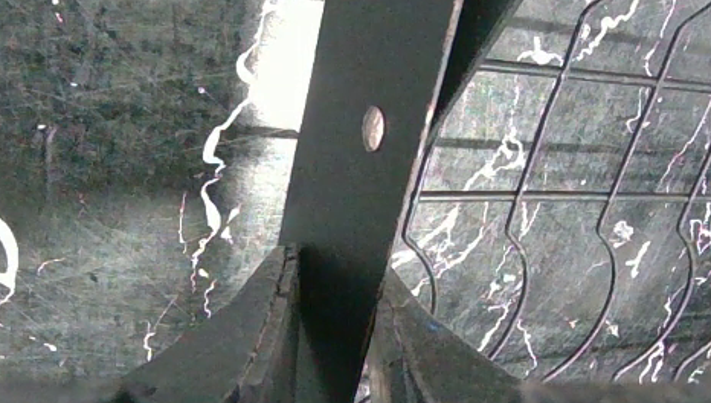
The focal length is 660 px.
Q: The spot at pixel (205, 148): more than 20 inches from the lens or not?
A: No.
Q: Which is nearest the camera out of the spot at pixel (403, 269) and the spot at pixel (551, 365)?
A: The spot at pixel (403, 269) is nearer the lens.
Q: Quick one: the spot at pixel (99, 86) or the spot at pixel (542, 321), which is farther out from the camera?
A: The spot at pixel (542, 321) is more distant.
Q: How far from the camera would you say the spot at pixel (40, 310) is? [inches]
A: Maybe 6.8 inches.
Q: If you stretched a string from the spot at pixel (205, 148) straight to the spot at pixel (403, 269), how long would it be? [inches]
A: approx 3.1 inches
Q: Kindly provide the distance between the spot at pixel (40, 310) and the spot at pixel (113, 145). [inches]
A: Around 2.0 inches.
